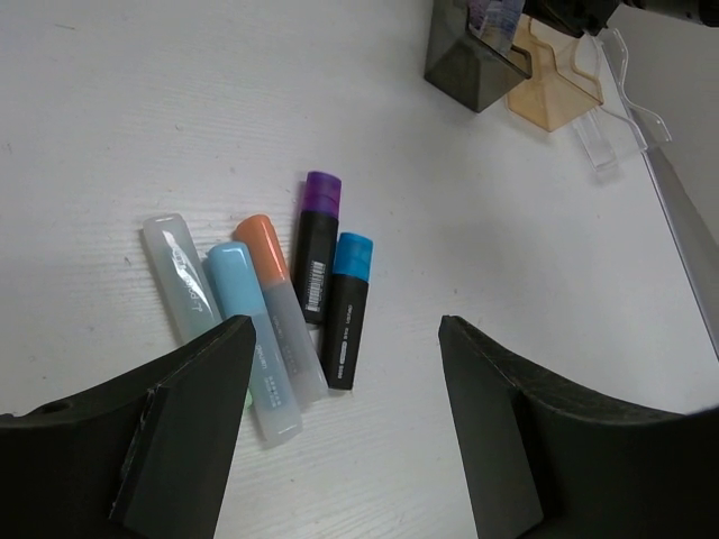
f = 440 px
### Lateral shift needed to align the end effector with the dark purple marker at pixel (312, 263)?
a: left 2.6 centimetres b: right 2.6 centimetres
a: left 2.6 centimetres

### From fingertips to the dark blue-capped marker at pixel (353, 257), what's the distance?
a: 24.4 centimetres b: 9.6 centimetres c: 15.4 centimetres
c: 15.4 centimetres

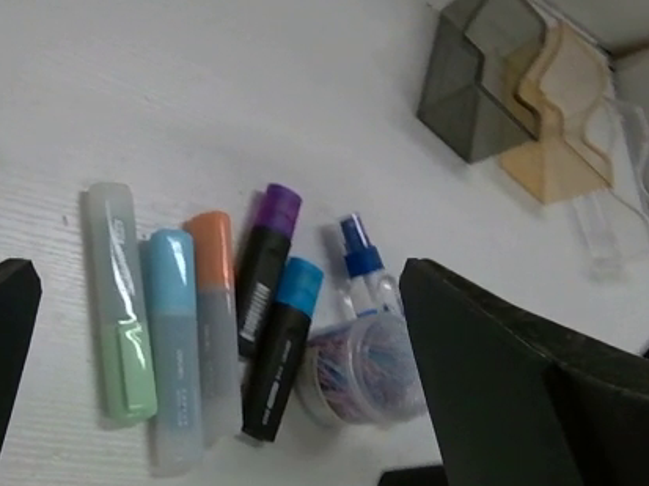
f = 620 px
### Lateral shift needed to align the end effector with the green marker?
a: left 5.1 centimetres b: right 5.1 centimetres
a: left 5.1 centimetres

